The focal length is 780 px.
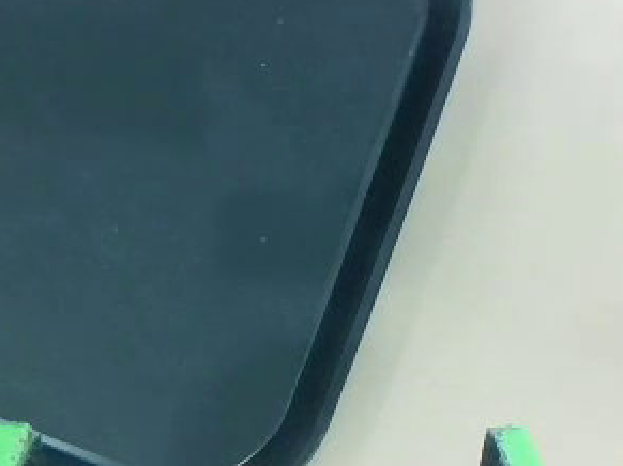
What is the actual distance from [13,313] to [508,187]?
196 mm

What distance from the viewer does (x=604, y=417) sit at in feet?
1.013

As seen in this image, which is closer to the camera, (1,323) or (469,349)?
(1,323)

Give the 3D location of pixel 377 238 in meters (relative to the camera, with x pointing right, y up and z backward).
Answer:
(0.024, -0.002, -0.281)

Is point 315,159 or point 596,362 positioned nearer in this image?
point 315,159

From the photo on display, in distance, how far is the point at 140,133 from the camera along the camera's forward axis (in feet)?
0.908

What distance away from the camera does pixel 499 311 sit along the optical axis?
301 mm

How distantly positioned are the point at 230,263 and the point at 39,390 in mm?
86

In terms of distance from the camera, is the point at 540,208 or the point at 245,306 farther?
the point at 540,208

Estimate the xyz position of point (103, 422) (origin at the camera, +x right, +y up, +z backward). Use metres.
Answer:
(-0.077, -0.070, -0.275)

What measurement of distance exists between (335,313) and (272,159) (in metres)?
0.061

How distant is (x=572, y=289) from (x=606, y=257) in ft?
0.068

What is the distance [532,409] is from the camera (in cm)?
30.3

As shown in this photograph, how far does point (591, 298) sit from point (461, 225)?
0.216 ft

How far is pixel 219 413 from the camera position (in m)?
0.281

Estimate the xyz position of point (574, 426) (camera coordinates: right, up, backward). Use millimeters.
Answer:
(111, -81, -307)

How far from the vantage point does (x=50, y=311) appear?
0.892 feet

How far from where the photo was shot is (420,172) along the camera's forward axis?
0.922 ft

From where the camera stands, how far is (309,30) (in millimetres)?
286

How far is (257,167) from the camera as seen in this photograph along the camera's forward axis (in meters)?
0.283
